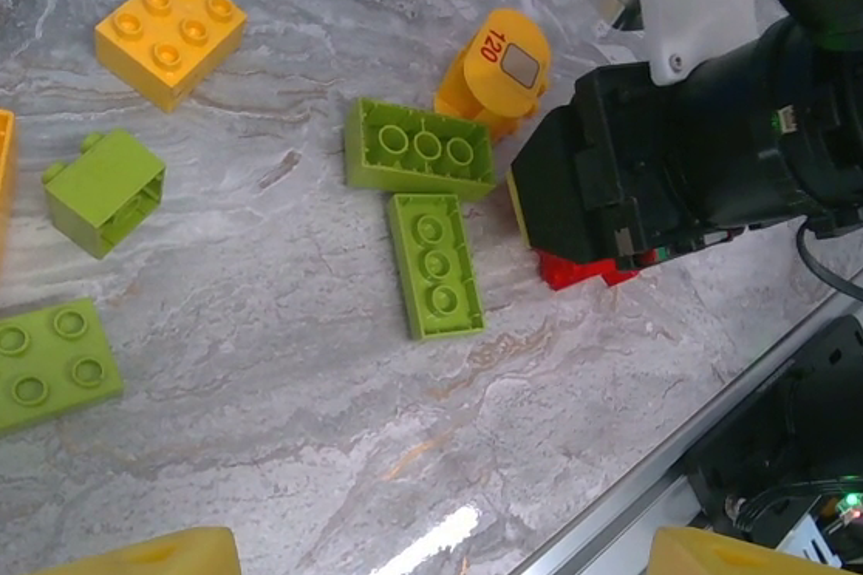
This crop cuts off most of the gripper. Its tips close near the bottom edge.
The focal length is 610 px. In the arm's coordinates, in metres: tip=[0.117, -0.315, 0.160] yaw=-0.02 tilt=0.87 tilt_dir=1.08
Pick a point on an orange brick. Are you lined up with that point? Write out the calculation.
Orange brick: at (172, 31)
Where the gripper would land if lowered vertically: (250, 538)
Gap right in the picture ≈ -0.051 m
Gap up in the picture ≈ 0.180 m
Picture right, in the arm's axes = (cos(yaw), sin(yaw)) = (cos(-0.02), sin(-0.02)) = (1.000, -0.020)
Picture up, in the arm's axes = (-sin(yaw), cos(yaw)) = (0.020, 1.000)
Move = gap right × picture right + gap up × picture up = -0.051 × (1.000, -0.020) + 0.180 × (0.020, 1.000) = (-0.047, 0.181) m
Goal = tip + move = (0.117, -0.315) + (-0.047, 0.181) = (0.070, -0.134) m
Length of the move = √((-0.047)² + 0.181²) = 0.187 m
Lined up (within 0.02 m)? 0.187 ≥ 0.02, so no
